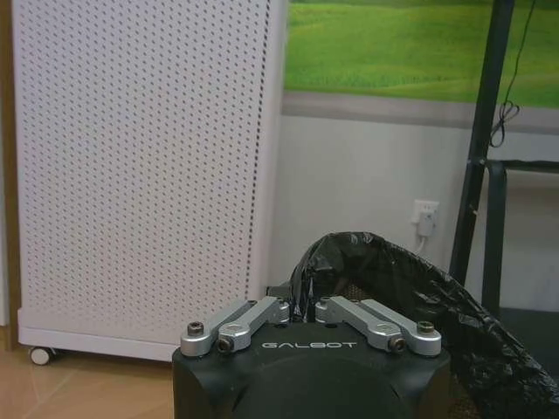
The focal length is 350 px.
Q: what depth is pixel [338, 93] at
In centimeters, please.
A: Estimated at 116.7 cm.
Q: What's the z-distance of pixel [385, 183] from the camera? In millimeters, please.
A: Somewhere near 1202 mm.
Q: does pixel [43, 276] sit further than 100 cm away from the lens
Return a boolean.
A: false
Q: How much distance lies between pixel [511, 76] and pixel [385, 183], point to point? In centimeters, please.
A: The distance is about 53.0 cm.
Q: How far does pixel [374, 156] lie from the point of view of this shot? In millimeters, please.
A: Maybe 1191 mm.
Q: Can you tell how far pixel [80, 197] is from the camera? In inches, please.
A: Pixel [80, 197] sits about 29.3 in away.
